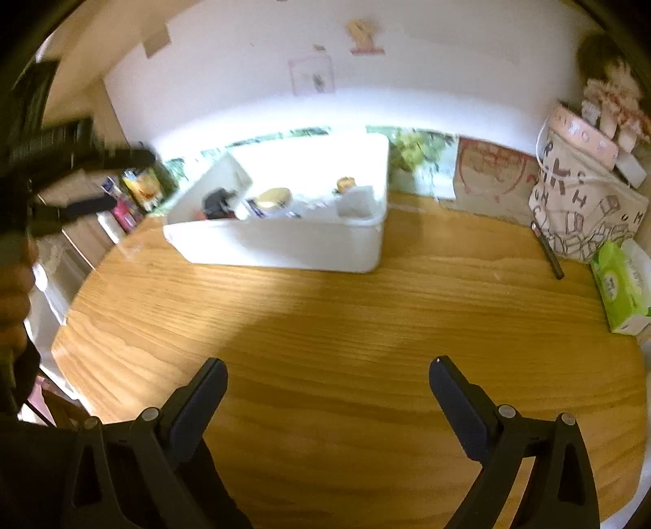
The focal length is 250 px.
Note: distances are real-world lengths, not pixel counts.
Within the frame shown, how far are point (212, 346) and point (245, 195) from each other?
1.051ft

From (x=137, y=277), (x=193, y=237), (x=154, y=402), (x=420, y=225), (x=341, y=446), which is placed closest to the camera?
(x=341, y=446)

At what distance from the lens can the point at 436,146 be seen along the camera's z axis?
13.66 inches

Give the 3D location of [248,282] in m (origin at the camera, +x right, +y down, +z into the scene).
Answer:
(-0.109, -0.007, 0.322)

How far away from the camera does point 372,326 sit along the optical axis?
0.261 metres

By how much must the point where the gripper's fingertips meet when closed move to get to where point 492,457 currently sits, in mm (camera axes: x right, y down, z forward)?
(44, 10, -83)

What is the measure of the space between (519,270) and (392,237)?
0.191 meters

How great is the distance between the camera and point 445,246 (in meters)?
0.314

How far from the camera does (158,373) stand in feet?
0.834

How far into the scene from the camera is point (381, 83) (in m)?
0.289

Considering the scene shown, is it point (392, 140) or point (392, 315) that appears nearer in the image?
point (392, 315)

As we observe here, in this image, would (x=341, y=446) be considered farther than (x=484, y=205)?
No

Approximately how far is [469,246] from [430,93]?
0.815ft

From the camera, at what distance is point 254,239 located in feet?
0.917

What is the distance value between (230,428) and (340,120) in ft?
1.537

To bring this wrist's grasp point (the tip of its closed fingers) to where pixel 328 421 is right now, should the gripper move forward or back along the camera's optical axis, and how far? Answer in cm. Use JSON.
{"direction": "forward", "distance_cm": 7.8}

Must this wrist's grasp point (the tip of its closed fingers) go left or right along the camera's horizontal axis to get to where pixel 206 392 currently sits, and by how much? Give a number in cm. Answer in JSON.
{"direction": "left", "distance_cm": 5.0}

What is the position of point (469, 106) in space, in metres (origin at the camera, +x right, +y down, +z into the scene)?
(0.220, -0.286, 0.271)

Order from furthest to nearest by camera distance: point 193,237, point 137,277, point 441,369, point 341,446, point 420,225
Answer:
point 137,277
point 420,225
point 193,237
point 341,446
point 441,369

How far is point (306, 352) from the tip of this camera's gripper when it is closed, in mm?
130

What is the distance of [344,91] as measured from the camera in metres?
0.315

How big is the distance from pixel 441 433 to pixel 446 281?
0.174m

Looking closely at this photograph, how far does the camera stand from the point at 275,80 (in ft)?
1.031

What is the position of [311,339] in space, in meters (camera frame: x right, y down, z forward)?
(-0.020, 0.055, 0.261)

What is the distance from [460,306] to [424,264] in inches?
2.84

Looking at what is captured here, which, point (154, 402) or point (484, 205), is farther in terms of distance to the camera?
point (484, 205)

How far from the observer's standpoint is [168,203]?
1.759 feet
